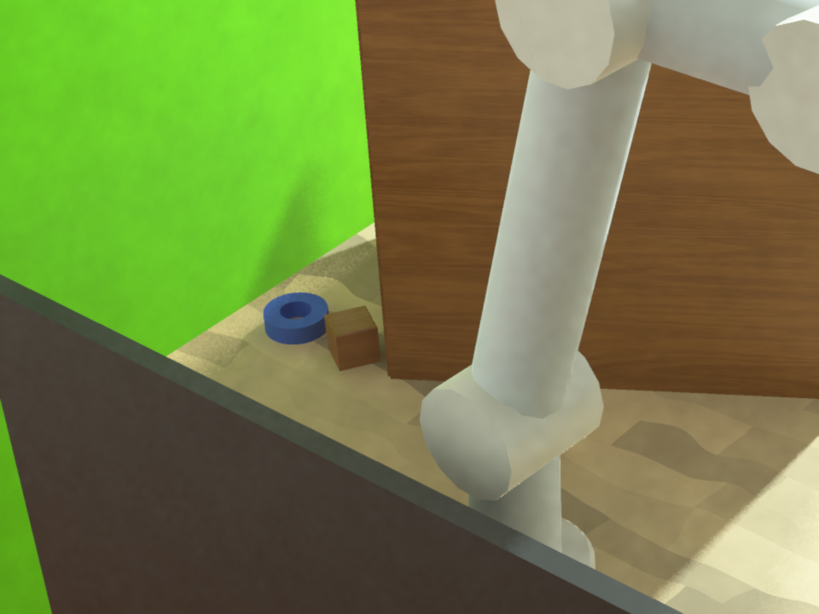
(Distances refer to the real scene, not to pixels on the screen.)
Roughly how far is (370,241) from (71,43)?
14.86 inches

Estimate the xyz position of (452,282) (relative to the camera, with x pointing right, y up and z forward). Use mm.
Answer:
(39, 22, 1594)

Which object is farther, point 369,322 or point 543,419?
point 369,322

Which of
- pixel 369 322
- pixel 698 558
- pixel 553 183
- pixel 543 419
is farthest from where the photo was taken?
pixel 369 322

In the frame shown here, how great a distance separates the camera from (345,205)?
2285mm

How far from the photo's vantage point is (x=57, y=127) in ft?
6.116

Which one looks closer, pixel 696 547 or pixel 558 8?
pixel 558 8

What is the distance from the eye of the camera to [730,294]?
1.552 m

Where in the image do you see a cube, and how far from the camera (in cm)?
[352, 338], 166.5 cm

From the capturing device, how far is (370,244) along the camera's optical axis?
187.2cm

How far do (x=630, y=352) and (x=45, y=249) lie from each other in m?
0.678

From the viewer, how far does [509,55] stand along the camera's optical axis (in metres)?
1.457

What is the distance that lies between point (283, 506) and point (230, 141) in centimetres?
81.7

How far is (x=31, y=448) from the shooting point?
159.1 cm

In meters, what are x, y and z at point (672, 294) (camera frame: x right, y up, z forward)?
(0.234, 0.011, 1.562)

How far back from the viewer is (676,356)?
62.93 inches

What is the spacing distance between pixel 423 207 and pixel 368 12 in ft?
0.624

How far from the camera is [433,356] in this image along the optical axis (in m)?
1.644
